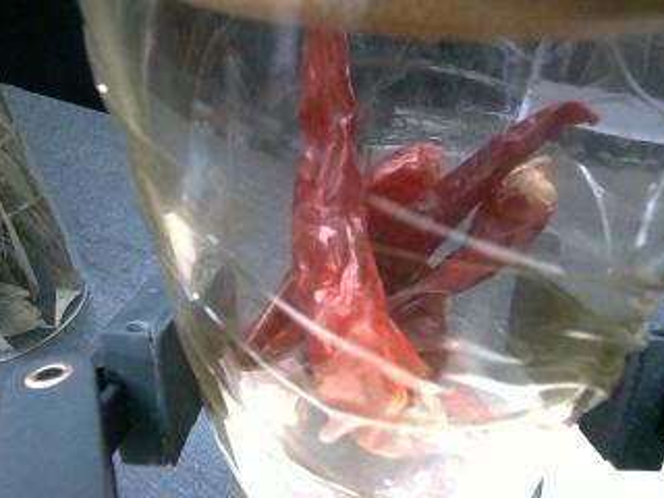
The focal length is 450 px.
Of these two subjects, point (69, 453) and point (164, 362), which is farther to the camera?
point (164, 362)

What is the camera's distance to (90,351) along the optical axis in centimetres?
18.1

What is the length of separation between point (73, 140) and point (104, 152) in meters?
0.031

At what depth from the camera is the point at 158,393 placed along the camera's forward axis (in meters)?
0.069

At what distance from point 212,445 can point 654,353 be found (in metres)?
0.129

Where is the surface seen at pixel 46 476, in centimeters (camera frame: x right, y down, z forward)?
(-3.0, 2.4, 4.7)

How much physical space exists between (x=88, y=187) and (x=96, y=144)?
56 mm

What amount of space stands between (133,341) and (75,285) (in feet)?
0.507

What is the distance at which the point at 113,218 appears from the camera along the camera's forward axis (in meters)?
0.245

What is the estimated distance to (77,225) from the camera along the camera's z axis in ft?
0.792

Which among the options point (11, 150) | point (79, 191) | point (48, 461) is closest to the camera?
point (48, 461)

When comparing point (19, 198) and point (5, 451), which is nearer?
point (5, 451)

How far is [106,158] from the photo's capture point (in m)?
0.294

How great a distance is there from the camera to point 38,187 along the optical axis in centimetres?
17.0

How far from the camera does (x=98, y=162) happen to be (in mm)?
289

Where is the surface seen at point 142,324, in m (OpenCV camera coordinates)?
(-0.029, 0.012, 0.070)

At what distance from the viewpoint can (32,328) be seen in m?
0.178
